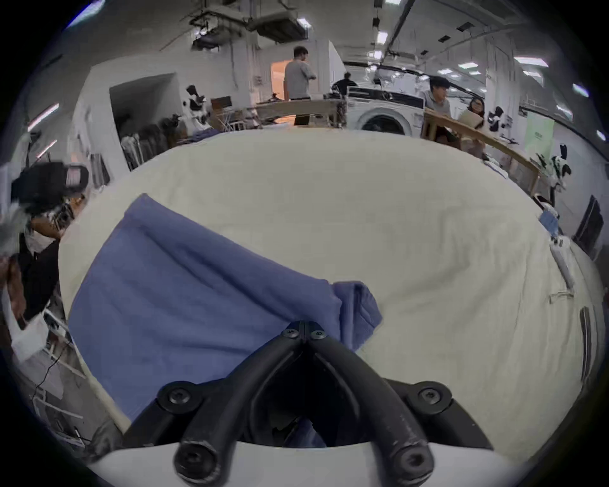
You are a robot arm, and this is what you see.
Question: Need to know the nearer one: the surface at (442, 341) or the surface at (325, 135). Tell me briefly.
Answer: the surface at (442, 341)

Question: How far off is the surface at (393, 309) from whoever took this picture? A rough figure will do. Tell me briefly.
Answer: I'd say 12 cm.

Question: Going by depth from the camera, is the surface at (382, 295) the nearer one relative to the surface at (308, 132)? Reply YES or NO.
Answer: YES.

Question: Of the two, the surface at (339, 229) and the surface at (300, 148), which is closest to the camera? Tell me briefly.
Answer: The surface at (339, 229), by the look of it.

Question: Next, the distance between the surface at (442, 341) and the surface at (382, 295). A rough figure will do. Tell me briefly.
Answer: I'd say 6 cm.

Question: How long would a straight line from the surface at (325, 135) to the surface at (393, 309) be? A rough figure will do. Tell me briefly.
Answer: Somewhere around 67 cm.

